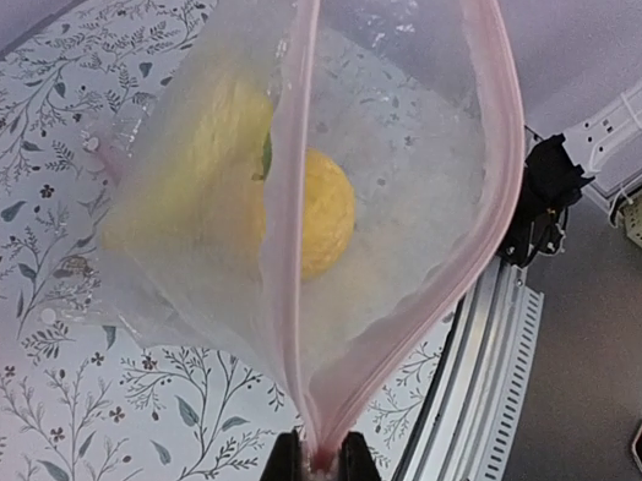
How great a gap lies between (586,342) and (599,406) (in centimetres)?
10.2

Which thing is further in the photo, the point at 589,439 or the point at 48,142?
the point at 589,439

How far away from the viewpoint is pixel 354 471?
7.4 centimetres

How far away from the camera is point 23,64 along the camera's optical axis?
44.2cm

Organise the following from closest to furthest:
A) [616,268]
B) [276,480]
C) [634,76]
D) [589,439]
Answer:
1. [276,480]
2. [589,439]
3. [634,76]
4. [616,268]

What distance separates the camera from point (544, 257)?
1.873 ft

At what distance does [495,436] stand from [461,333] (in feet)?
0.438

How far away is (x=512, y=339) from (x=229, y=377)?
0.353 m

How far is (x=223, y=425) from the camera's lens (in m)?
0.354

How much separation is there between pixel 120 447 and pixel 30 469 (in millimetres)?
95

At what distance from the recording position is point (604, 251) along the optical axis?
0.634 metres

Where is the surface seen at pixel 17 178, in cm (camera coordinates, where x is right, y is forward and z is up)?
(-34.2, 38.2, 7.0)

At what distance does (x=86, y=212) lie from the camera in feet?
1.291

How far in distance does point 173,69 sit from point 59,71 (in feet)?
0.530

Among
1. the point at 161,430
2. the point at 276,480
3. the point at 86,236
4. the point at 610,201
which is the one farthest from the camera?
the point at 610,201

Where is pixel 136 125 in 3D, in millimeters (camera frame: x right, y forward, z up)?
(-220, 454, 138)

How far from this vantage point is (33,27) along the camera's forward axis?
472 millimetres

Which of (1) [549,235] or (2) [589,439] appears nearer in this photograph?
(2) [589,439]

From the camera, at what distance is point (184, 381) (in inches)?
14.17

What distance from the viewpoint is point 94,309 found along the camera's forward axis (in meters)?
0.359

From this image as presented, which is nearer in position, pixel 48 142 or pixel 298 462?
pixel 298 462

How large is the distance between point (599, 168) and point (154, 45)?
2.010 ft

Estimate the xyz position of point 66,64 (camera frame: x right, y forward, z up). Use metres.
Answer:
(-0.346, 0.463, 0.240)
